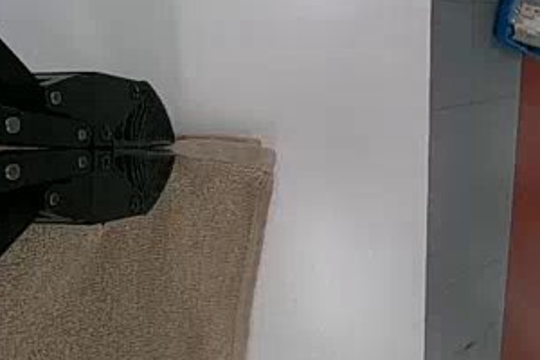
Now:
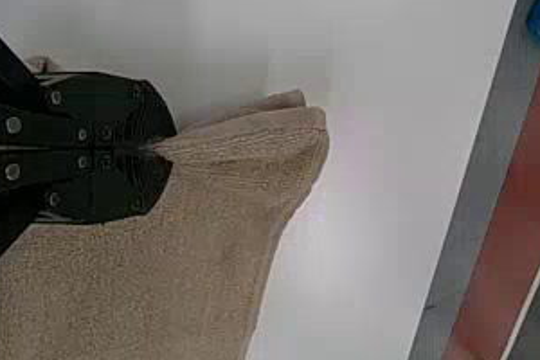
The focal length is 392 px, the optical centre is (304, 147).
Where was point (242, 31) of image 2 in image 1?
[91, 49]
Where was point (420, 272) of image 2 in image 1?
[407, 305]
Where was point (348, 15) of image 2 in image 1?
[227, 16]
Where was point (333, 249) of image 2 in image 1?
[284, 294]
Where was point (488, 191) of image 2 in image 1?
[500, 208]
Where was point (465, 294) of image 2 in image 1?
[503, 323]
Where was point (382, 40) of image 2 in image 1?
[279, 40]
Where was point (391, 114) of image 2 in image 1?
[314, 123]
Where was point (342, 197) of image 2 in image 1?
[278, 229]
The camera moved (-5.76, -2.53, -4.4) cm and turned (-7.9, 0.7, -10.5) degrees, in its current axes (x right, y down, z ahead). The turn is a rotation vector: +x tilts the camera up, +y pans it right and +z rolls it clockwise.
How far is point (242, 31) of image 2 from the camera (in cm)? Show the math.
Same point in image 1: (91, 49)
Lens distortion: small
Without the rotation = (91, 49) rotated by (7.9, -0.7, 10.5) degrees = (101, -52)
Parallax in x = 101 - 242 = -141 px
Pixels from centre = 101 - 304 = -203 px
Depth = (focal length * move right - pixels from centre * move ahead) / parallax = (392 * (-5.76) - (-203) * (-4.4)) / (-141) = (-2257.92 - 893.2) / (-141) = -3151.12 / (-141) = 22.3 cm
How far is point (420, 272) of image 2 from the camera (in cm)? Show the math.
Same point in image 1: (407, 305)
Lens distortion: small
Without the rotation = (407, 305) rotated by (7.9, -0.7, 10.5) degrees = (373, 260)
Parallax in x = 373 - 420 = -47 px
Pixels from centre = 373 - 304 = 69 px
Depth = (focal length * move right - pixels from centre * move ahead) / parallax = (392 * (-5.76) - 69 * (-4.4)) / (-47) = (-2257.92 - (-303.6)) / (-47) = -1954.32 / (-47) = 41.6 cm
